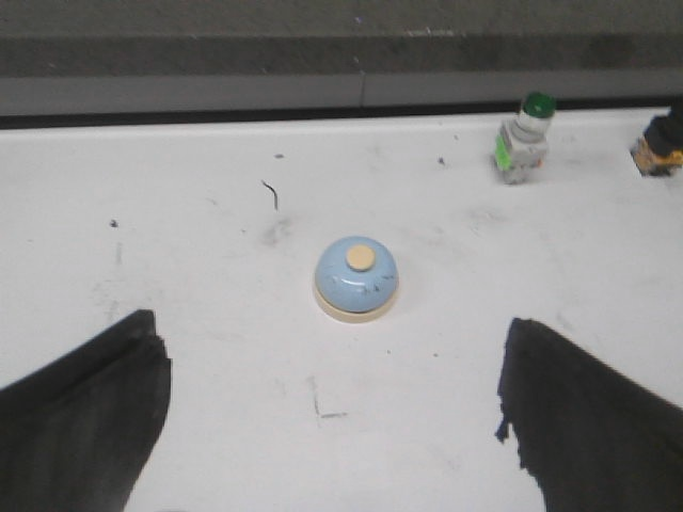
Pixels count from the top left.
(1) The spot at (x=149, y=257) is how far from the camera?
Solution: 15.6 inches
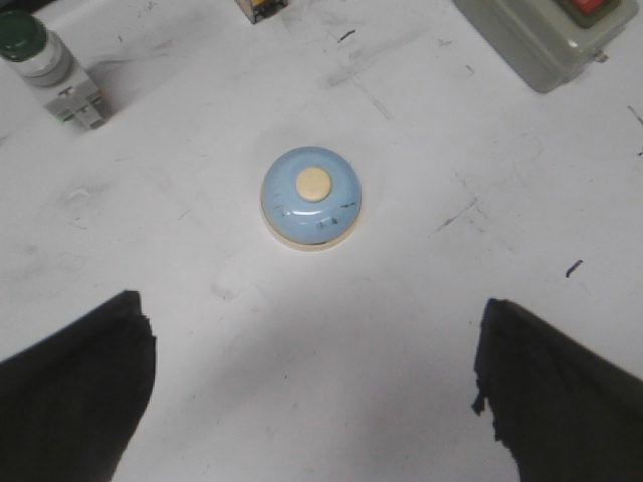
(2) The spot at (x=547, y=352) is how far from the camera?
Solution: 3.2 inches
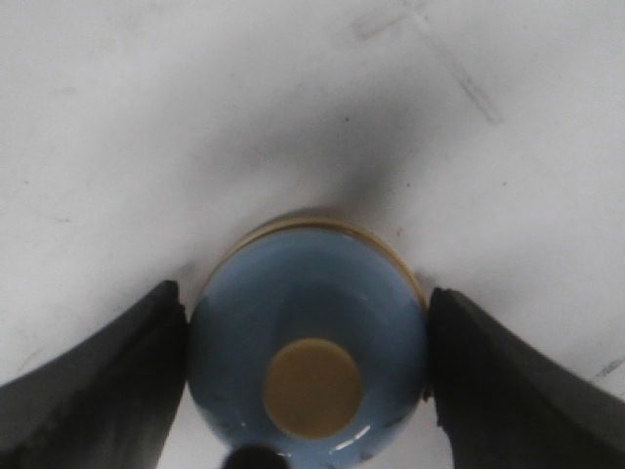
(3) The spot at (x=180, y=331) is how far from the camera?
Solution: 4.2 inches
